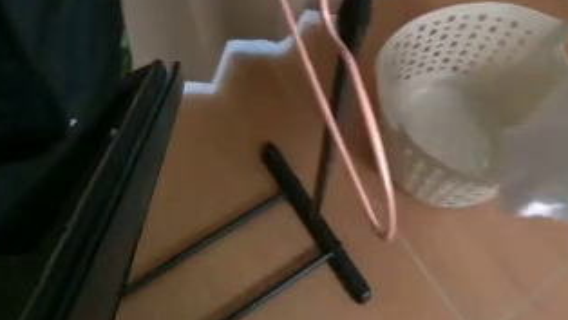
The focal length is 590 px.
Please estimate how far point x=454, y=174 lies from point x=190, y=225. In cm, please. It's about 56.2 centimeters.
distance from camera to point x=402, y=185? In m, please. It's roughly 1.256 meters from the lens.
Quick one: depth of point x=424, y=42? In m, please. 1.199 meters or so.
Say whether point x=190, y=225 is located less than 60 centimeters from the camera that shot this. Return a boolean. False
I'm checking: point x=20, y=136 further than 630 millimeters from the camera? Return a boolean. False
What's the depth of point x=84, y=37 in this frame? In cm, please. Point x=84, y=37 sits about 49.0 centimeters away.
